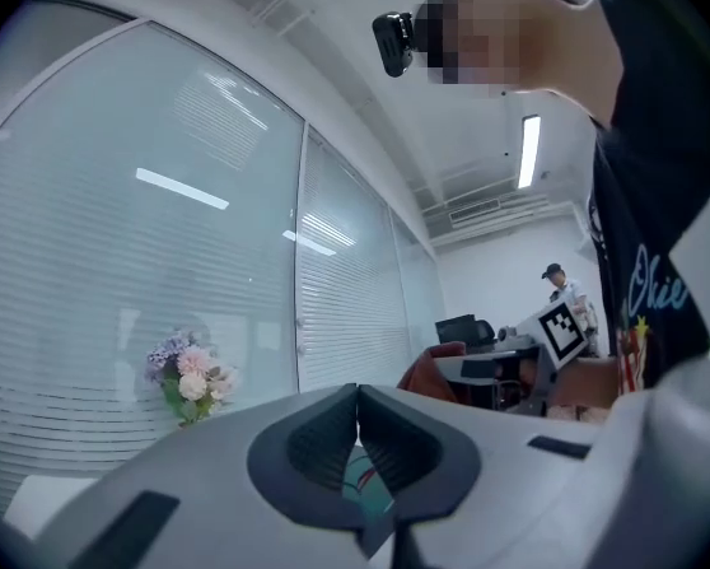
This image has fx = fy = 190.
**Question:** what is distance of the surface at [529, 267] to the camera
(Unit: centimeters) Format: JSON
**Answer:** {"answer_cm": 268.1}

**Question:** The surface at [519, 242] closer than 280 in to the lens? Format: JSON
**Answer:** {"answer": true}

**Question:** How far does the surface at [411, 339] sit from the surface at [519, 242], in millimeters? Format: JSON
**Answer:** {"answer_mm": 3101}

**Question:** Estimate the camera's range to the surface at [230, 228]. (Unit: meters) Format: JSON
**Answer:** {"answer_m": 0.525}

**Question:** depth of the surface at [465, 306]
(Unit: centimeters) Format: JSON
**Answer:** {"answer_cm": 325.7}

